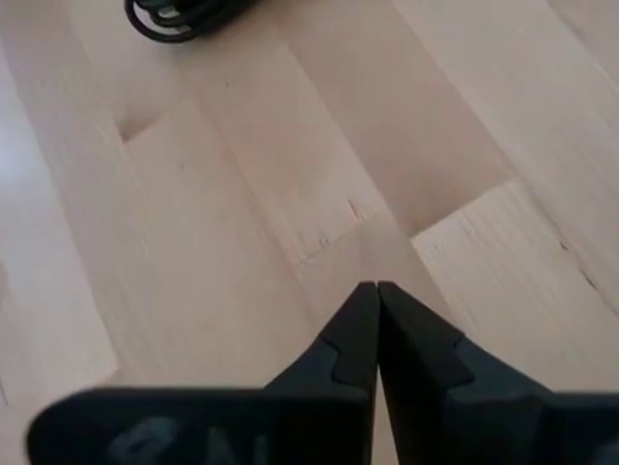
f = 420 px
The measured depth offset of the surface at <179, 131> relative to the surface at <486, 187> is 5 centimetres.
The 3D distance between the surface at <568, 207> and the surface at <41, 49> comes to 29 centimetres.
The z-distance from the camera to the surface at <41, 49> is 25 centimetres.
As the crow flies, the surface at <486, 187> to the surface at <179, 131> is 15 centimetres.
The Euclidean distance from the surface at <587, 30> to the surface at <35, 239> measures 28 centimetres.
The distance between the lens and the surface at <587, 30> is 15 centimetres.
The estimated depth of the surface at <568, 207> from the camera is 15 centimetres.
